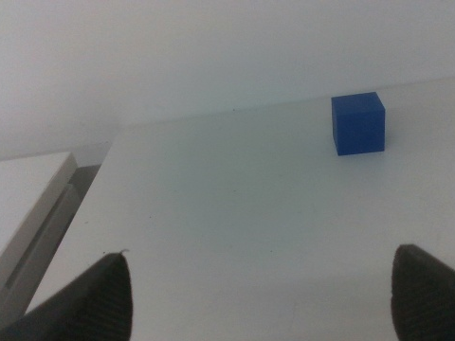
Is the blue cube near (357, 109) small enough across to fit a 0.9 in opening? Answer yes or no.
no
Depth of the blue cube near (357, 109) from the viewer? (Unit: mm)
Approximately 445 mm.
